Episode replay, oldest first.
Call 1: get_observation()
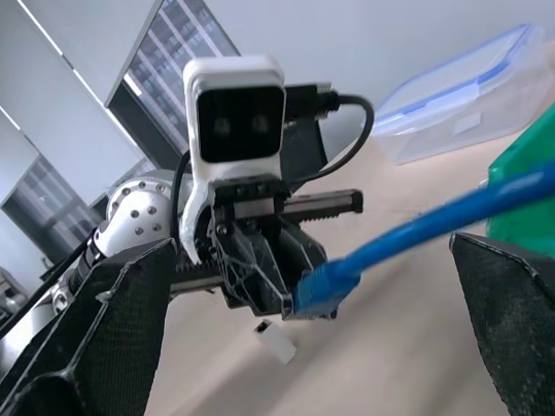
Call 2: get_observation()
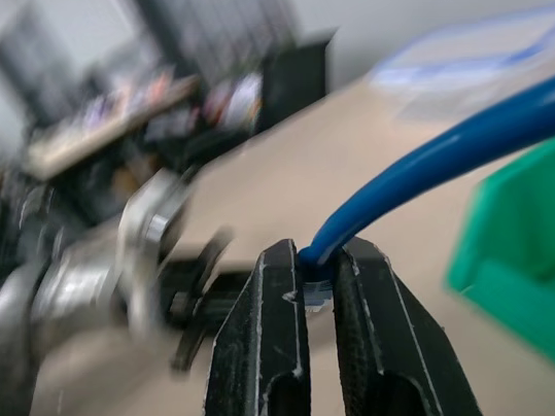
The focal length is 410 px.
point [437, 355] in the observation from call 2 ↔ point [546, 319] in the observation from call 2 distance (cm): 15.0
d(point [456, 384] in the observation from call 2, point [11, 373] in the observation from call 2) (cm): 31.1
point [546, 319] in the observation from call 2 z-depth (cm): 17.5
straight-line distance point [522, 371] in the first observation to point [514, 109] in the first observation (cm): 37.9
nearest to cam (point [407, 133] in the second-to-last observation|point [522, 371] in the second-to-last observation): point [522, 371] in the second-to-last observation
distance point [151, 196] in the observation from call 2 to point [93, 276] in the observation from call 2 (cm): 7.8
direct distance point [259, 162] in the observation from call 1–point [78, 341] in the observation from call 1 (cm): 14.9
